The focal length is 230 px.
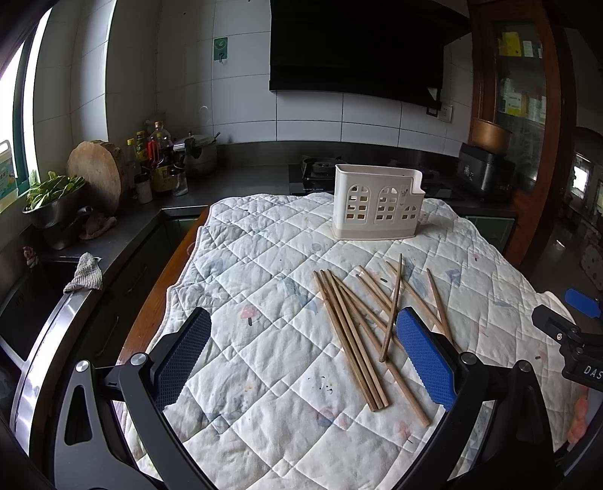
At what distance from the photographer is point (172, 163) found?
0.749m

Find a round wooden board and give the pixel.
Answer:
(98, 177)

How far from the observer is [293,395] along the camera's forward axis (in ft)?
0.687

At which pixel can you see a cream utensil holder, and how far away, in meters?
(377, 202), 0.435 meters

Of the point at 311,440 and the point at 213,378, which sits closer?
the point at 311,440

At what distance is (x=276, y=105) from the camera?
1001 millimetres

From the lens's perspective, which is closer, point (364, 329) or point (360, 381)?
point (360, 381)

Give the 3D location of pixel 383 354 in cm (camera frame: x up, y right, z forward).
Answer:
(-13.4, 9.6, 24.7)

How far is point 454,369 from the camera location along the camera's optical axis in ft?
0.194

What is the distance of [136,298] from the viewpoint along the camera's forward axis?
51.4 centimetres

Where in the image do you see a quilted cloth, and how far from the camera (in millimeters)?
(264, 302), 329 millimeters

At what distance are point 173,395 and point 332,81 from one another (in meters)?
1.181

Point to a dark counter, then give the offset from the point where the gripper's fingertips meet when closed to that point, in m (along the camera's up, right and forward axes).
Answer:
(245, 181), offset (0.287, -0.236, 0.762)

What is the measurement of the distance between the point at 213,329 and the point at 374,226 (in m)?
0.358

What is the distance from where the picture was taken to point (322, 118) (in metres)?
1.053

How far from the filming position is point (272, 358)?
250 millimetres

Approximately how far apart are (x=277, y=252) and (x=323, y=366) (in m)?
0.243

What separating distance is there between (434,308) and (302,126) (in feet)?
3.450

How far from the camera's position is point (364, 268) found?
399 mm

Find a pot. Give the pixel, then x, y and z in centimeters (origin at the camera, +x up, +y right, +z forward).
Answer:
(200, 155), at (38.8, -45.3, 89.0)

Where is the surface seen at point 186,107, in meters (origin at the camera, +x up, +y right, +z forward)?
(0.712, -0.613, 0.941)

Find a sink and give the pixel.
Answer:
(34, 294)

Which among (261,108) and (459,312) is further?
(261,108)
